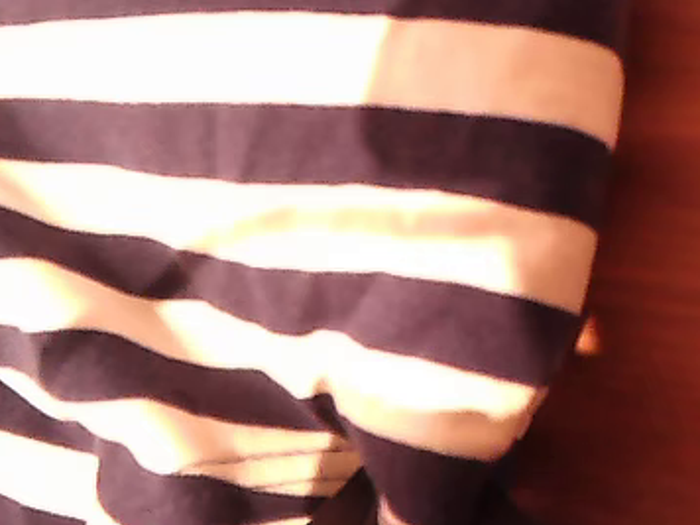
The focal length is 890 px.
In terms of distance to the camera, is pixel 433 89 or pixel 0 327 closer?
pixel 433 89

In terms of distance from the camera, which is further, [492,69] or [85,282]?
[85,282]

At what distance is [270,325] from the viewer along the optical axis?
0.407 feet

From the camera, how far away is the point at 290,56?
0.12 metres

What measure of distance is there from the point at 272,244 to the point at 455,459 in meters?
0.04

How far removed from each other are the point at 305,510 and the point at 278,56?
0.06 metres

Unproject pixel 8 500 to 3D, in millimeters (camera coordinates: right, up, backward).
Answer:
(-62, -44, -166)

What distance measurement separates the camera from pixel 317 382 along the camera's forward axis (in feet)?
0.39

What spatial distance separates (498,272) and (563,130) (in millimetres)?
18

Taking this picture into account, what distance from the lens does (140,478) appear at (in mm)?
132

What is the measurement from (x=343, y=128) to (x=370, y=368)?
0.03 m

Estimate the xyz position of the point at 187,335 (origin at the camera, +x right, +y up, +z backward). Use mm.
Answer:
(-24, -11, -135)

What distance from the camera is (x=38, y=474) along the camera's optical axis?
0.531ft

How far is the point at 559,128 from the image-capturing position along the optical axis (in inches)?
3.98

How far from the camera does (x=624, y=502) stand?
12.7cm

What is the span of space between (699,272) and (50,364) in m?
0.10

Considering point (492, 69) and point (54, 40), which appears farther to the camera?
point (54, 40)

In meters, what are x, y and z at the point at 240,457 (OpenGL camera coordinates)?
(-0.015, -0.027, -0.126)

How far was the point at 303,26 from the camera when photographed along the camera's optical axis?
0.379ft

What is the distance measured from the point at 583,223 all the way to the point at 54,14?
8.8 centimetres

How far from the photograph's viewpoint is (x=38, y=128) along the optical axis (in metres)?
0.15
